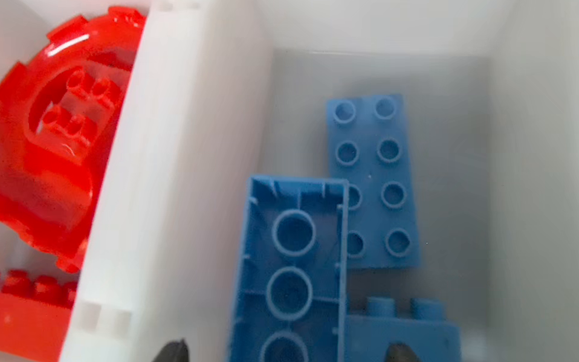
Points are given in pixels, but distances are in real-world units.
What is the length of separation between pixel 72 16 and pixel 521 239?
0.687 ft

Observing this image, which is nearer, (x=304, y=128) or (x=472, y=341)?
(x=472, y=341)

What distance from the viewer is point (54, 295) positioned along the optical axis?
171 millimetres

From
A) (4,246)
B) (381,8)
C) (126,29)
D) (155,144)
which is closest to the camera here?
(155,144)

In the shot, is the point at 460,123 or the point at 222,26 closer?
the point at 222,26

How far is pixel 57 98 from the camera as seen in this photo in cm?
17.5

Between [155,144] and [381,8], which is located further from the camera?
[381,8]

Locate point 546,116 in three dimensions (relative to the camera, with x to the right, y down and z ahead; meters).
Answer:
(0.072, -0.017, 0.112)

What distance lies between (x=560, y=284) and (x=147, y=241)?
10.4 cm

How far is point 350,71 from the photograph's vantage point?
0.19m

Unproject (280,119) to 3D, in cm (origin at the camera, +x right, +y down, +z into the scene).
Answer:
(-0.4, -2.8, 18.8)

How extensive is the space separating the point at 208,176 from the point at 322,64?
0.09 m

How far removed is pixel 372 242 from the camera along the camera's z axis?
0.499 ft

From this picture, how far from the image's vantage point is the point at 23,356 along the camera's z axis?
16.2cm

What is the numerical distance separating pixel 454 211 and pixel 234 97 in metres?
0.10

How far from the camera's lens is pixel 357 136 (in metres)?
0.16

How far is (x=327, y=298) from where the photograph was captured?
0.12 m

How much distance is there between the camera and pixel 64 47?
0.584 ft

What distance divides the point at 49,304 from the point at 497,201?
0.581 ft

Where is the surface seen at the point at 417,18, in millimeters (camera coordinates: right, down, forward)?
(50, -61, 154)

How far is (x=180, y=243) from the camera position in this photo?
0.399 feet

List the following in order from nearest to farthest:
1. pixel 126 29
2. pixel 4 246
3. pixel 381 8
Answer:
pixel 381 8, pixel 126 29, pixel 4 246

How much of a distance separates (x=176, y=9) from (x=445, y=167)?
0.397ft
